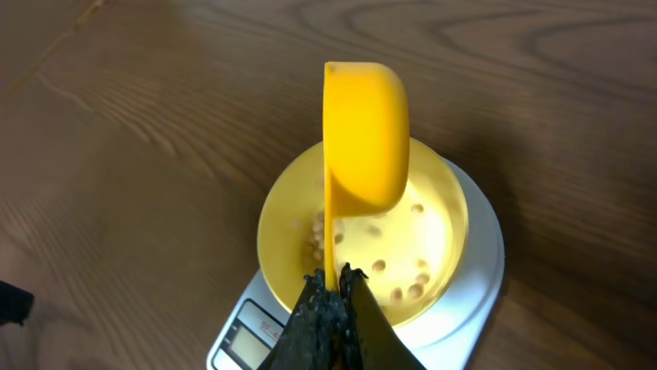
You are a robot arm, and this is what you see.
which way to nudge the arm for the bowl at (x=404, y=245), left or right Right.
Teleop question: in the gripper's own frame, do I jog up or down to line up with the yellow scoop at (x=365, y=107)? The gripper should go up.
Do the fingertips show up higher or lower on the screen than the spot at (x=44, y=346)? In the photo, the fingertips appear higher than the spot at (x=44, y=346).
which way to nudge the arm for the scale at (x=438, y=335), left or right Right.
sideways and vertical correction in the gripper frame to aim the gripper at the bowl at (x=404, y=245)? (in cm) Shift 4.9 cm right and 5.0 cm down.
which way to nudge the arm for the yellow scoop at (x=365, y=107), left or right Right.
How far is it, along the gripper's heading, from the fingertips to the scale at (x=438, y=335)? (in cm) Approx. 6.4 cm.
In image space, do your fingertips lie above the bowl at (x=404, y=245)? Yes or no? No.
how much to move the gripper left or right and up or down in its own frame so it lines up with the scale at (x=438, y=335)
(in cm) Shift 6.4 cm right and 8.6 cm down.
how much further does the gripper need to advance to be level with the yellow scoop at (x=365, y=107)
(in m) 0.032 m more.
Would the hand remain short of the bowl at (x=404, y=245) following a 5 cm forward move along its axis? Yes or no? Yes.
